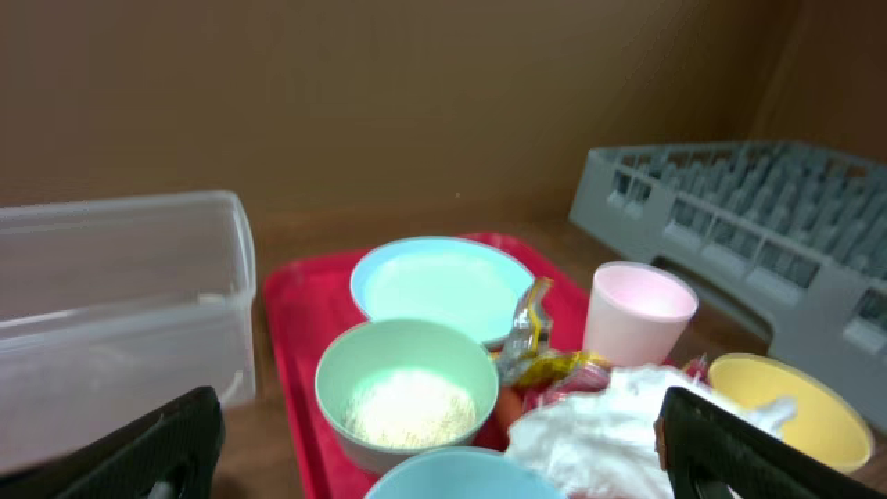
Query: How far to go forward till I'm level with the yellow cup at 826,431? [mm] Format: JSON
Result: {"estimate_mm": 110}
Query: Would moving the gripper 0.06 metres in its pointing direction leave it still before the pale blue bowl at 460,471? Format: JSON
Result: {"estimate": true}
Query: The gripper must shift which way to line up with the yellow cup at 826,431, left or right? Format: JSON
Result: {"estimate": "right"}
